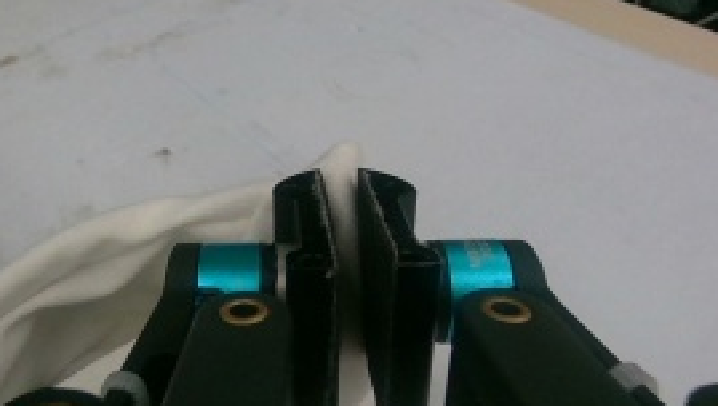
distance camera the spot at pixel (604, 372)
[mm] Tell me briefly. About 65 mm.
distance camera the spot at pixel (623, 372)
[mm] Tell me briefly. About 70 mm.
distance camera the spot at pixel (188, 102)
[mm] Tell me briefly. About 318 mm.
distance camera the spot at pixel (6, 118)
[mm] Tell me briefly. About 313 mm.
distance camera the spot at pixel (503, 105)
[mm] Tell me briefly. About 309 mm.
distance camera the spot at pixel (612, 207)
[mm] Tell me briefly. About 255 mm.
What's the 3D distance the spot at pixel (604, 372) to the spot at pixel (6, 118) (mm)? Tell me briefly. Roughly 344 mm in a straight line.
What's the distance from my viewpoint to the spot at pixel (681, 292) (mm)? Tell me briefly. 224 mm.
